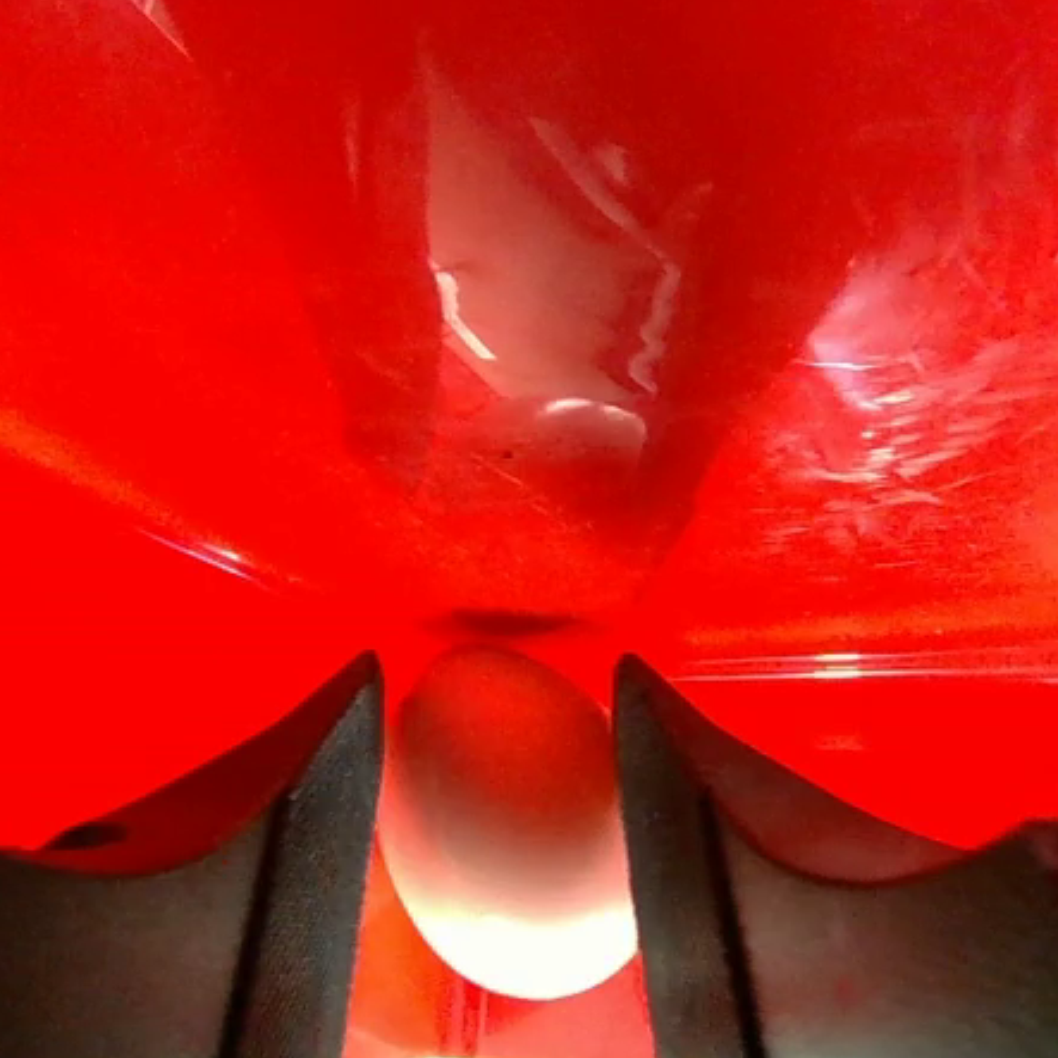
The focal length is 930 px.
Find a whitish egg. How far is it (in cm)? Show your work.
Location: (505, 841)
Edges: (479, 654), (520, 996)
Size in the image = √((520 - 479)² + (996 - 654)²) = 344 px
Actual size ≈ 5.5 cm
Distance = focal length × actual size / size in the image = 930 × 5.5 / 344 = 14.9 cm
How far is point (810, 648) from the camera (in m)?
0.17
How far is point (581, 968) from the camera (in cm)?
14.0
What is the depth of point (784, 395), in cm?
10.3
